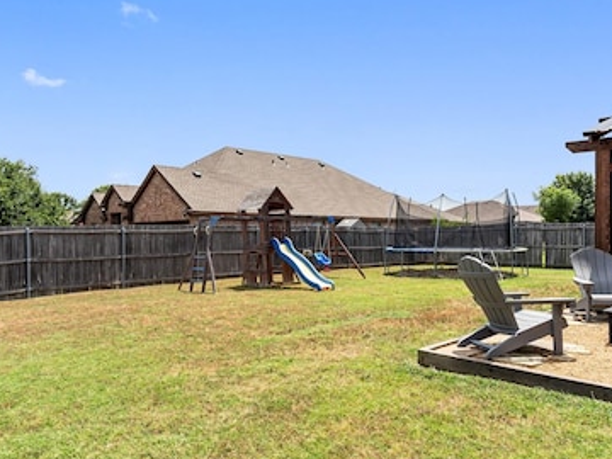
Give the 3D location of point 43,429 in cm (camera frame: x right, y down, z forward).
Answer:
(-193, 146, 356)

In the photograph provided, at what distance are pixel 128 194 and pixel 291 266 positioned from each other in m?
16.9

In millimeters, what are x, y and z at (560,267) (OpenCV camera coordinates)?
(9863, 1480, 19767)

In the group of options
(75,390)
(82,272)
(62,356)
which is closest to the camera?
(75,390)

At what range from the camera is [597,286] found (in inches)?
302

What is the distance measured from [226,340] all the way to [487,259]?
51.1ft

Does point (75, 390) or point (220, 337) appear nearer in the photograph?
point (75, 390)

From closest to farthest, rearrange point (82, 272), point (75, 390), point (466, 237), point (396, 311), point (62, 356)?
point (75, 390)
point (62, 356)
point (396, 311)
point (82, 272)
point (466, 237)

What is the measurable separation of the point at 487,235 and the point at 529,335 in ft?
50.3

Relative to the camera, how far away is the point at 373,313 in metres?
8.70

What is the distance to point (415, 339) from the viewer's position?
641cm

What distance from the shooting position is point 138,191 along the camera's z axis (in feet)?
79.9

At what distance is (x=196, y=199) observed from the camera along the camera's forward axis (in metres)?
22.2

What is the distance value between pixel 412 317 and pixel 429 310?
2.85ft

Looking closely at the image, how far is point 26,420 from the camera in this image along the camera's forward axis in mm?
3739

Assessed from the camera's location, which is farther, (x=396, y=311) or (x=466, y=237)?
(x=466, y=237)

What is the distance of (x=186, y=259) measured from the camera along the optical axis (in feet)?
52.4

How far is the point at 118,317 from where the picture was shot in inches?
345

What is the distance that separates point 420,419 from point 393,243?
18.9 m

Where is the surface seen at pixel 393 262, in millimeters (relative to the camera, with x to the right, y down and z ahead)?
(4004, 1521, 23064)

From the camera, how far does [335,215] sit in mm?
27594

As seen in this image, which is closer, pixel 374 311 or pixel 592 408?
pixel 592 408

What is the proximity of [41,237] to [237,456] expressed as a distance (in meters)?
11.6
